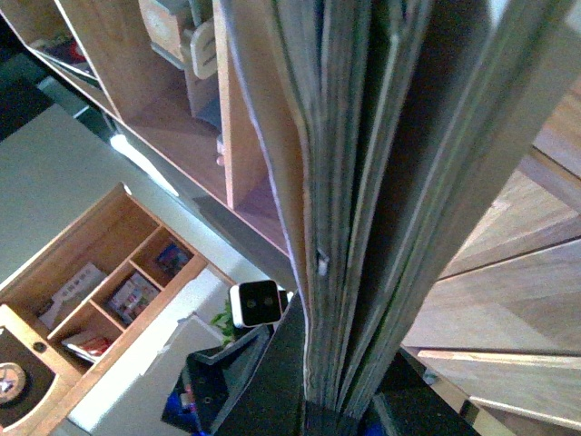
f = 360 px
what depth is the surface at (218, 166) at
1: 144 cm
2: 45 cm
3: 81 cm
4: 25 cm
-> 3
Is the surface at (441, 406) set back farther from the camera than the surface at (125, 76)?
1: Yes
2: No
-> 2
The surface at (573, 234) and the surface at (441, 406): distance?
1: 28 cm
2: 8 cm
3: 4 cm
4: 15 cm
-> 1
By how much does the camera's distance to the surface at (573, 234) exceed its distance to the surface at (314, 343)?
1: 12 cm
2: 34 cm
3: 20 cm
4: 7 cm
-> 3
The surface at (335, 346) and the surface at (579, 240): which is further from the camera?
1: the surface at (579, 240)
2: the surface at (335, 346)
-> 1
